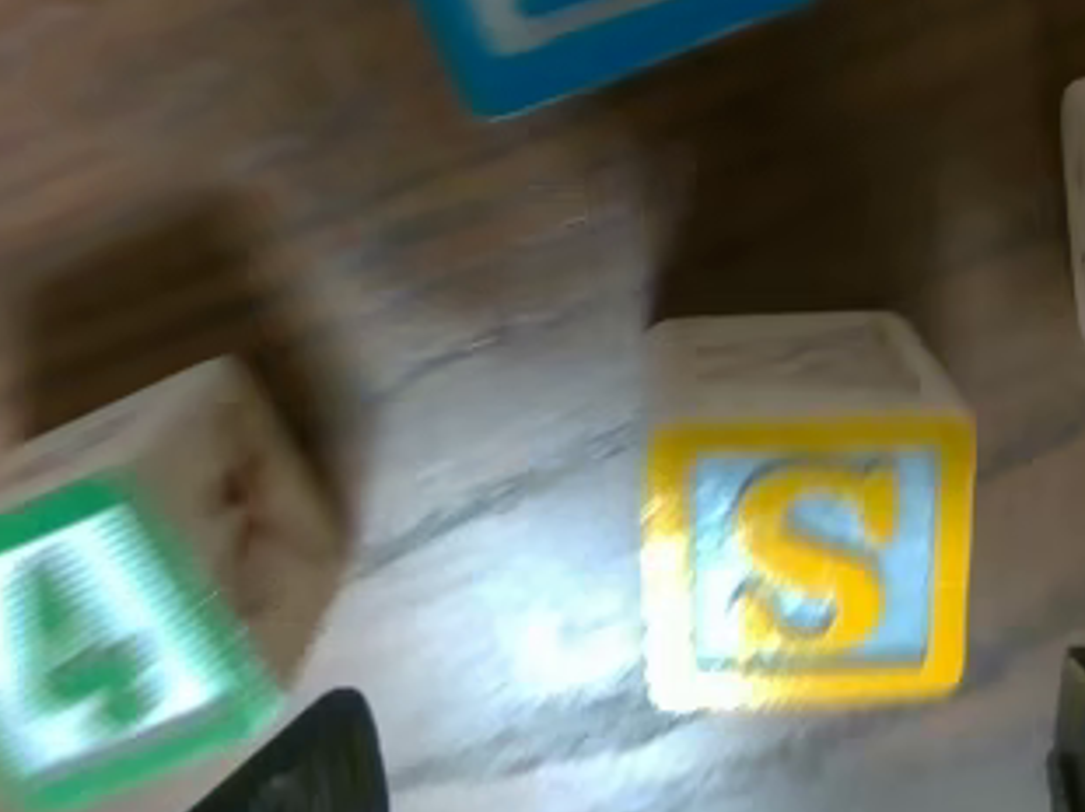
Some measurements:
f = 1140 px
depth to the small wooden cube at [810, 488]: 10.2 centimetres
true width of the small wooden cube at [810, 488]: 3.0 centimetres
